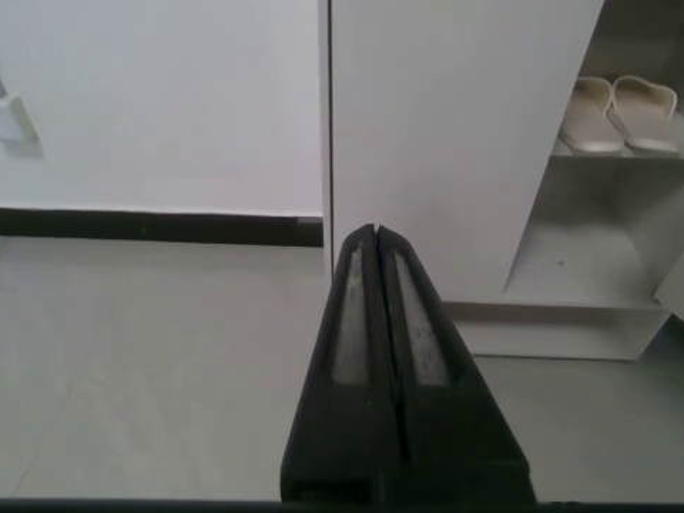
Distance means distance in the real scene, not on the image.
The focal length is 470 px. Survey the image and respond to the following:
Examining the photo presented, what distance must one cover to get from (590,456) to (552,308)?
0.781 feet

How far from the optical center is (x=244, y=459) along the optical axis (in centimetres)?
64.1

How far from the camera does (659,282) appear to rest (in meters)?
0.675

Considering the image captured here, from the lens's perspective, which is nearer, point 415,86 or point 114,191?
point 415,86

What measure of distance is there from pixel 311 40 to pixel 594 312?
63.6cm

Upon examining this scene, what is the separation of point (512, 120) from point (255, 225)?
1.857 feet

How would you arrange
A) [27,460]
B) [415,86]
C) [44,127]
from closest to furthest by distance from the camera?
[415,86] < [27,460] < [44,127]

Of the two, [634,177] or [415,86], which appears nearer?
[415,86]

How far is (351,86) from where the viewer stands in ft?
1.507

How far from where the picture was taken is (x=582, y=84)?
2.039ft

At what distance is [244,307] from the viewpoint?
0.840 m

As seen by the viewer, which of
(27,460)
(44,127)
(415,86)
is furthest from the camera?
(44,127)

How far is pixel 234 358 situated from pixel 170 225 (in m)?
0.329

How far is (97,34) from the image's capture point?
698mm

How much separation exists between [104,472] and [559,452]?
0.639 m

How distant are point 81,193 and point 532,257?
2.733ft

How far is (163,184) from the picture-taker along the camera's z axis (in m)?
0.876

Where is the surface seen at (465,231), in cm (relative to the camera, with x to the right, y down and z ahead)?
(15.5, -3.1, 58.7)

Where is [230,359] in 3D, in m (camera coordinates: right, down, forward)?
(-0.184, 0.170, 0.759)

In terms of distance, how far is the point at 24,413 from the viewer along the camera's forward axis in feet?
2.250

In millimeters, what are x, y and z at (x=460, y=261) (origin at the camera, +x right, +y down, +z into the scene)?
(158, 7, 621)

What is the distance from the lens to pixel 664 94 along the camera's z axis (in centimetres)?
61.0

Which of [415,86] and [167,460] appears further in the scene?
[167,460]
